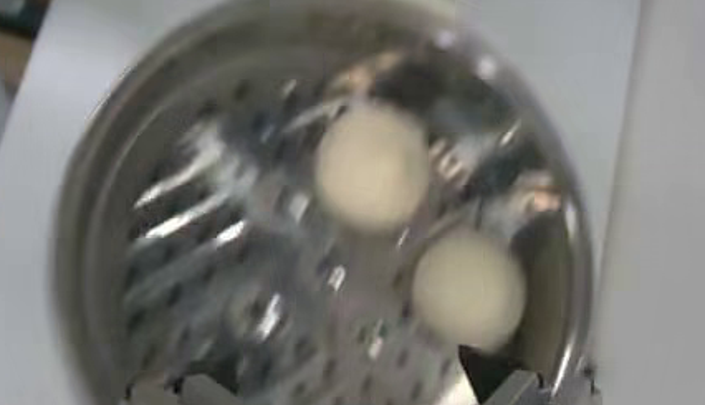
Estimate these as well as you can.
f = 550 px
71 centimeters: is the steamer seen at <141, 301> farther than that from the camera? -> Nope
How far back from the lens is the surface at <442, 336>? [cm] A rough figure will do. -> 36
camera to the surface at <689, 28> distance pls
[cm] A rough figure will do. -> 61
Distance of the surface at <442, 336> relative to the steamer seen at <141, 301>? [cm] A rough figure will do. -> 19
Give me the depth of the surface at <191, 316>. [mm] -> 322
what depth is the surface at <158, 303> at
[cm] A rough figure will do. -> 32
